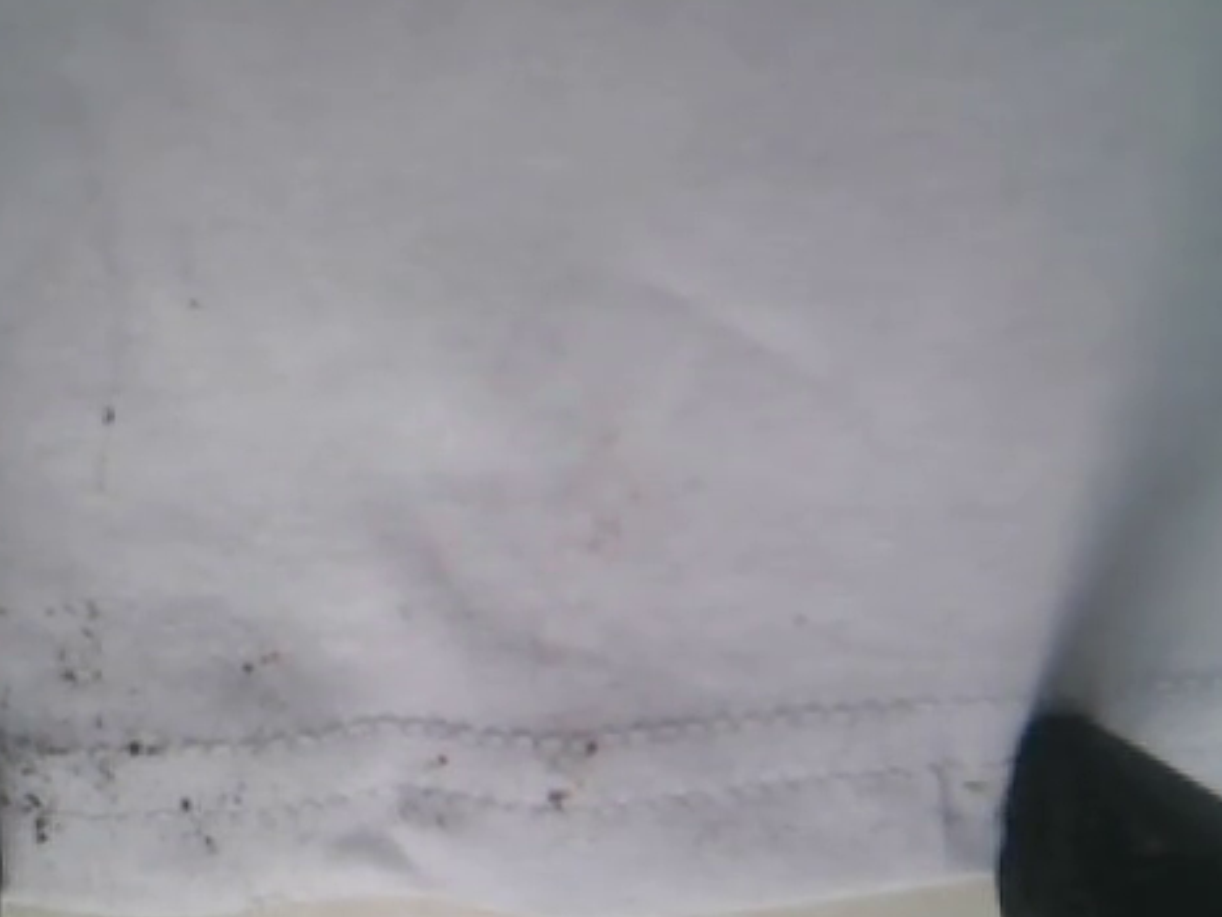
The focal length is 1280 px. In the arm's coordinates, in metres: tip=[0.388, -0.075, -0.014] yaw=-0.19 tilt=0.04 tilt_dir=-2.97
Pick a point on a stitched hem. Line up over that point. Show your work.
Stitched hem: at (500, 787)
Where the gripper would land: (511, 795)
Gap right in the picture: about 0.000 m
Gap up in the picture: about 0.001 m
Picture right, in the arm's axes = (cos(yaw), sin(yaw)) = (cos(-0.19), sin(-0.19)) = (0.982, -0.189)
Picture up, in the arm's axes = (-sin(yaw), cos(yaw)) = (0.189, 0.982)
Move = gap right * picture right + gap up * picture up = 0.000 * (0.982, -0.189) + 0.001 * (0.189, 0.982) = (0.000, 0.001) m
Goal = tip + move = (0.388, -0.075) + (0.000, 0.001) = (0.388, -0.074) m
Distance to move = sqrt(0.000^2 + 0.001^2) = 0.001 m
Lined up already (within 0.02 m)? 0.001 < 0.02, so yes
